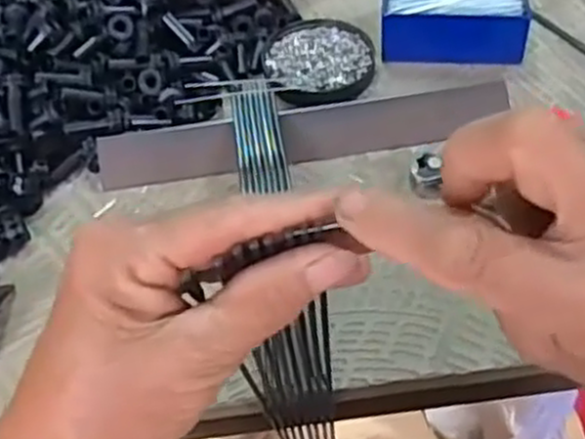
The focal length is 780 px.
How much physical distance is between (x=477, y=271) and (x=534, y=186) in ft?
0.086

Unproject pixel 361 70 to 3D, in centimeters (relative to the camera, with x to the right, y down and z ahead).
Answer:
(5.3, -11.3, 58.4)

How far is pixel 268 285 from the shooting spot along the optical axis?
23.4 centimetres

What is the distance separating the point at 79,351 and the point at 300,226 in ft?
0.233

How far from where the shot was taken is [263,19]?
2.056 ft

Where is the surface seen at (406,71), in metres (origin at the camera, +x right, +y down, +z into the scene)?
(0.089, -0.115, 0.599)

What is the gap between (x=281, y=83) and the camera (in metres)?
0.578

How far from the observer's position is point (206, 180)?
1.775 ft

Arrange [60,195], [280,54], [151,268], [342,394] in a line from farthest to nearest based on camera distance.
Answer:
[280,54], [60,195], [342,394], [151,268]

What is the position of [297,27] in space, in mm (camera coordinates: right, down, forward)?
(4, -154, 615)

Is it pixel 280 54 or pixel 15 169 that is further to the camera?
pixel 280 54

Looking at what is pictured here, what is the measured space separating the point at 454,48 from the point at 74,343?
438 mm

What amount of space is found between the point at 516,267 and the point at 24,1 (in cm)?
48.6

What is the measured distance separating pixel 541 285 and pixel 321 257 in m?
0.066

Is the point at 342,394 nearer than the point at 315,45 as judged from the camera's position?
Yes

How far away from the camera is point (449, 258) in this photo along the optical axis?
205 millimetres

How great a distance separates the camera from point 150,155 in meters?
0.535

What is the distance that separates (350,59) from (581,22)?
19.8cm

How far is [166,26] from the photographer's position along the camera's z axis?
0.595 metres

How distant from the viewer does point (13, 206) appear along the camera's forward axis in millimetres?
513

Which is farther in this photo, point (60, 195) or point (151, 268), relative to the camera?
point (60, 195)

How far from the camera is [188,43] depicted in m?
0.595

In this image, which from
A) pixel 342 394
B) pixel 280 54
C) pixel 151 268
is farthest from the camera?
pixel 280 54
